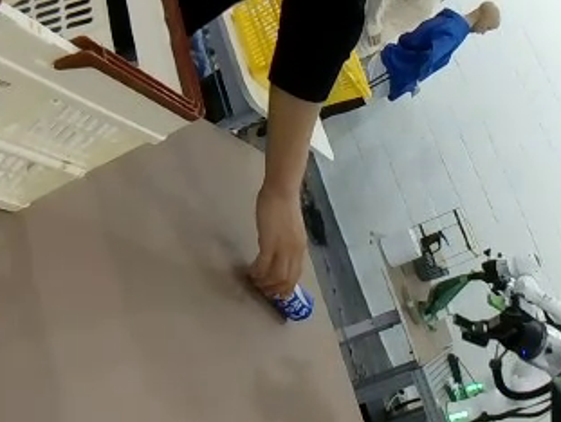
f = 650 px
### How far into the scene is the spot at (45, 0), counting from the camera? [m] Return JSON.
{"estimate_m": 0.598}

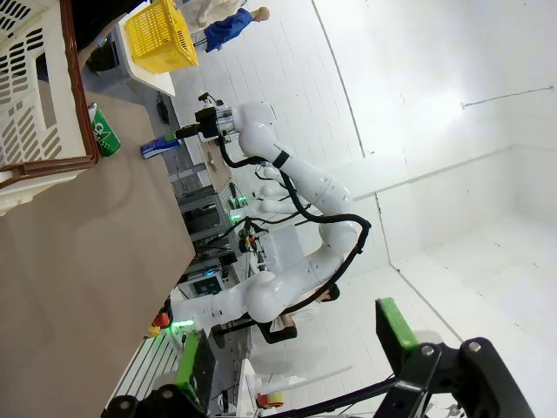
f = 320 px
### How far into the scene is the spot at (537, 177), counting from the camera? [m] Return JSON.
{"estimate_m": 3.227}

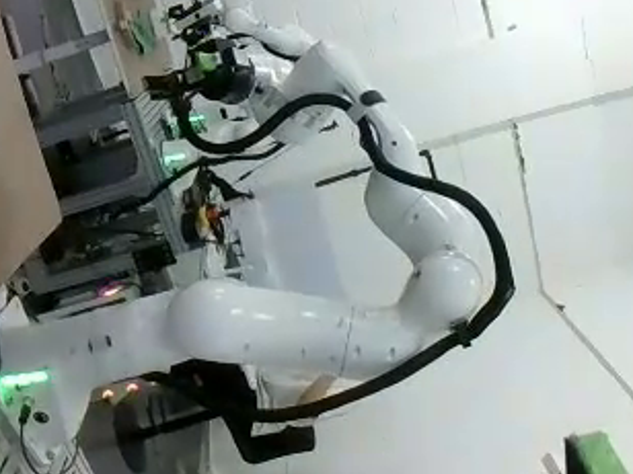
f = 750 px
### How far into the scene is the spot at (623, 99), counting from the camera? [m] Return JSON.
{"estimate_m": 3.844}

